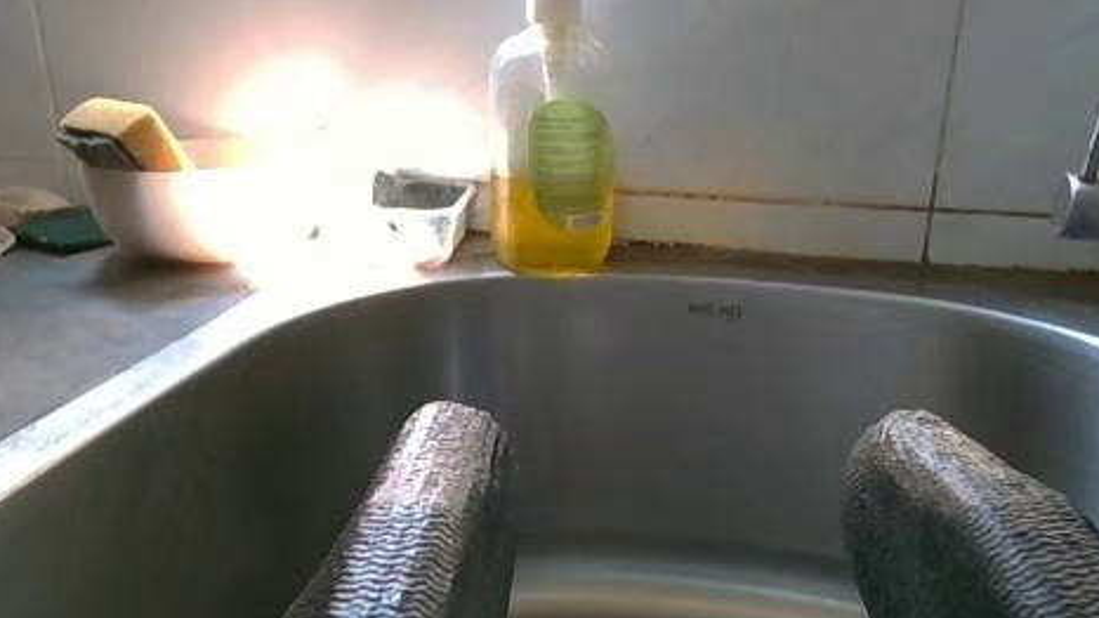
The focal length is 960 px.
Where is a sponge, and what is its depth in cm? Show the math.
Position in the image: (109, 133)
Edge pixels: (124, 169), (127, 103)
Size in the image = √((127 - 124)² + (169 - 103)²) = 66 px
Actual size ≈ 3.6 cm
Distance from the camera = focal length × actual size / size in the image = 960 × 3.6 / 66 = 52.4 cm
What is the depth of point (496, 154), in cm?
53.9
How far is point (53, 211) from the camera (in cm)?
63.0
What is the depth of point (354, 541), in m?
0.07
